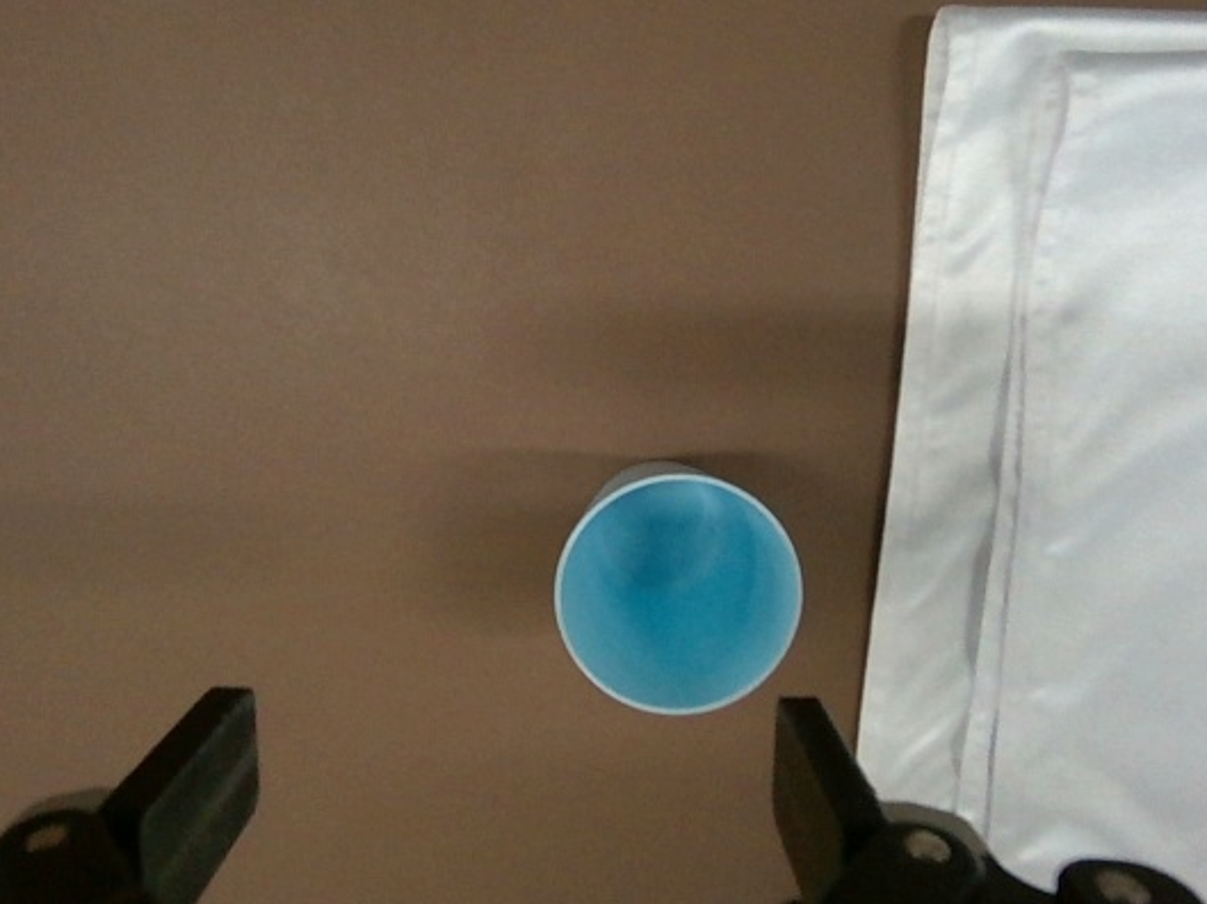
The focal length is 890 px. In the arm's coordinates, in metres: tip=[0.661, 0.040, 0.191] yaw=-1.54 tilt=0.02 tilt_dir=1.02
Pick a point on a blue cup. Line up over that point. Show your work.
Blue cup: pixel (681, 592)
Spot straight below the gripper: (557, 522)
Error right in the image ≈ 0.048 m
Error up in the image ≈ -0.028 m
Image right, in the arm's axes = (cos(yaw), sin(yaw)) = (cos(-1.54), sin(-1.54)) = (0.031, -1.000)
Image up, in the arm's axes = (-sin(yaw), cos(yaw)) = (1.000, 0.031)
Move = error right · image right + error up · image up = 0.048 · (0.031, -1.000) + (-0.028) · (1.000, 0.031) = (-0.027, -0.049) m
Target = tip + move = (0.661, 0.040) + (-0.027, -0.049) = (0.634, -0.009) m
Distance to move = √((-0.027)² + (-0.049)²) = 0.056 m
Lined up already (within 0.02 m)? 0.056 ≥ 0.02, so no
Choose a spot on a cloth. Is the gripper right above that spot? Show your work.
Cloth: pixel (1080, 667)
Spot straight below the gripper: (557, 522)
Error right in the image ≈ 0.209 m
Error up in the image ≈ -0.063 m
Image right, in the arm's axes = (cos(yaw), sin(yaw)) = (cos(-1.54), sin(-1.54)) = (0.031, -1.000)
Image up, in the arm's axes = (-sin(yaw), cos(yaw)) = (1.000, 0.031)
Move = error right · image right + error up · image up = 0.209 · (0.031, -1.000) + (-0.063) · (1.000, 0.031) = (-0.057, -0.211) m
Target = tip + move = (0.661, 0.040) + (-0.057, -0.211) = (0.604, -0.171) m
Distance to move = √((-0.057)² + (-0.211)²) = 0.219 m
Lined up (within 0.02 m)? 0.219 ≥ 0.02, so no
